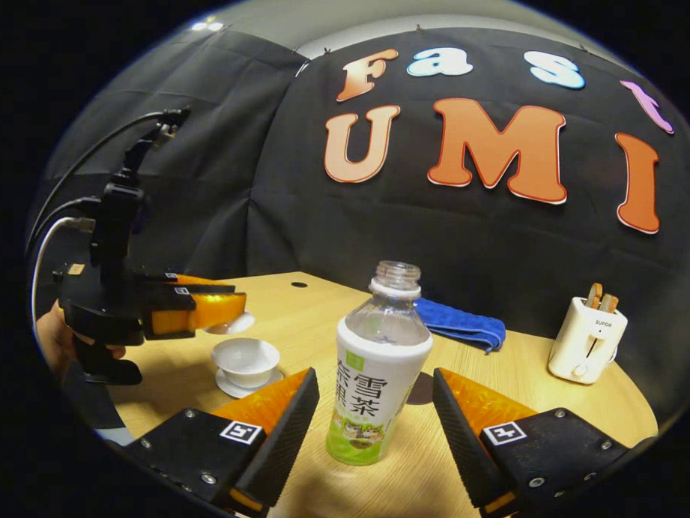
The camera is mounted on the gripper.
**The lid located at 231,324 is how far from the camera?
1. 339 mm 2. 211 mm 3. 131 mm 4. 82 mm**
2. 211 mm

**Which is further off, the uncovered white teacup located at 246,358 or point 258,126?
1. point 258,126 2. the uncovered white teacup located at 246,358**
1. point 258,126

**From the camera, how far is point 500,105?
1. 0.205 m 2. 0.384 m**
2. 0.384 m

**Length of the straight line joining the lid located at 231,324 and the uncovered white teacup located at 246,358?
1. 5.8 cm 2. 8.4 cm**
1. 5.8 cm

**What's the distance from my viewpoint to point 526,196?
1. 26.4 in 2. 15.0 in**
2. 15.0 in

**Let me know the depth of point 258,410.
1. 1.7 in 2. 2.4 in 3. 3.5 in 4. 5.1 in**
3. 3.5 in

